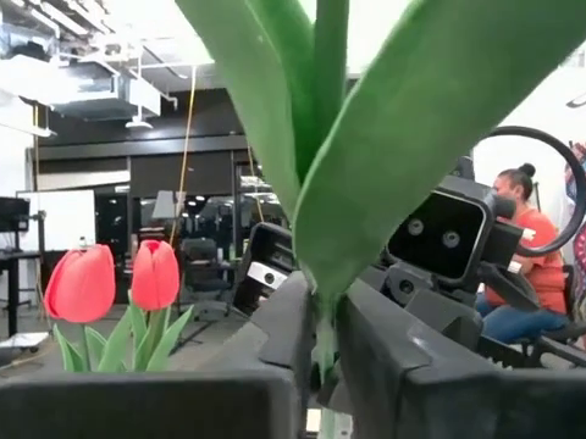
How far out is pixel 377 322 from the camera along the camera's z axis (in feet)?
0.244

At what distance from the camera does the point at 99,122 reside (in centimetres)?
478.5

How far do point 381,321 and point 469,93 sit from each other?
1.68 inches

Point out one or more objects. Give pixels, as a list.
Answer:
- thin green stem (321, 351)

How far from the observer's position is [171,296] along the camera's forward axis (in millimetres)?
271

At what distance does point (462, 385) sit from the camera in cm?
4.2

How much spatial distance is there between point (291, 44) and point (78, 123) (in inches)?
216.09

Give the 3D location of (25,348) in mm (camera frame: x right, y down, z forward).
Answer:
(-2434, 1170, 3499)

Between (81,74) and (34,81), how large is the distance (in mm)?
436

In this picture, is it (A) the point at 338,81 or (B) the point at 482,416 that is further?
(A) the point at 338,81

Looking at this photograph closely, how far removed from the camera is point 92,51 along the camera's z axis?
3.912 meters

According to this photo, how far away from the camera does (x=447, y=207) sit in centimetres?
19.8

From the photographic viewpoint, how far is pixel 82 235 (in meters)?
4.573

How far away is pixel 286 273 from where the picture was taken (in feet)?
0.754

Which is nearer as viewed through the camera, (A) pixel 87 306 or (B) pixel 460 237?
(B) pixel 460 237

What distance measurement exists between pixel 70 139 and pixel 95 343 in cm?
530.4

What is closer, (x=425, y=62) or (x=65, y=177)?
(x=425, y=62)

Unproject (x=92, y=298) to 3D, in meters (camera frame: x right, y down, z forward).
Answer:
(-0.112, 0.044, 0.218)
